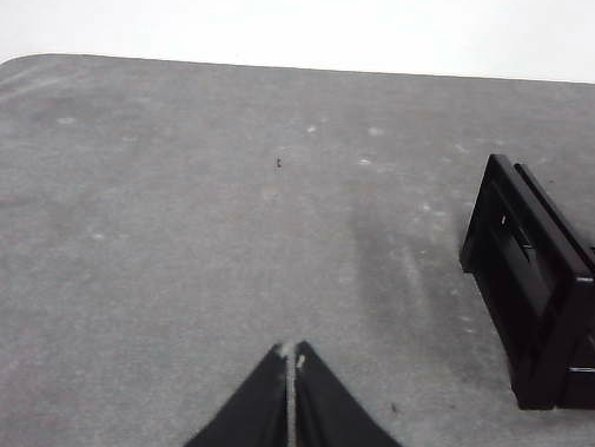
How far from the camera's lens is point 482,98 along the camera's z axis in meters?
0.64

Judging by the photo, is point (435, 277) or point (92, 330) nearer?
point (92, 330)

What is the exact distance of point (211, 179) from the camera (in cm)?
44.0

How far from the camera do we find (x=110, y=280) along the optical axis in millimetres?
325

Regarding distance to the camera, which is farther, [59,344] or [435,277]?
[435,277]

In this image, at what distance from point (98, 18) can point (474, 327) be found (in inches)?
23.49

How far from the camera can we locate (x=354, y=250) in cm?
36.5

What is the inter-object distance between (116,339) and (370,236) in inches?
7.28

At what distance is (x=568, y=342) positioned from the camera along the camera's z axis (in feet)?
0.78

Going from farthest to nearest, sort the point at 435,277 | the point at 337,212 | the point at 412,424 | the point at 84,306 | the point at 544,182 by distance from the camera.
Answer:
the point at 544,182 → the point at 337,212 → the point at 435,277 → the point at 84,306 → the point at 412,424

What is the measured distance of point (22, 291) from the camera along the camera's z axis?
0.31m

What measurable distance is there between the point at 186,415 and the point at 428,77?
1.900ft

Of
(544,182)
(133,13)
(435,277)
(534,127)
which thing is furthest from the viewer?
(133,13)

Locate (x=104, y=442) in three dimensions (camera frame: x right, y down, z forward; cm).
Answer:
(-8.4, 9.6, 23.2)

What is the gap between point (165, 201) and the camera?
40.8 centimetres

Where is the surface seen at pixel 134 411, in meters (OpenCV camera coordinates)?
(-0.075, 0.087, 0.247)

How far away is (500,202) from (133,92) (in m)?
0.45

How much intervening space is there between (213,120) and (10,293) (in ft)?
0.94

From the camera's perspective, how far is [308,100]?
0.61 metres

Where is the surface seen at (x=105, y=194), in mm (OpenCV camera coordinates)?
(-148, -23, 413)

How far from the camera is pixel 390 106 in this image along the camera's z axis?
23.88 inches

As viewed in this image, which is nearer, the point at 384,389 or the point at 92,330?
the point at 384,389

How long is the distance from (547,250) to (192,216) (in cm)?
24.1
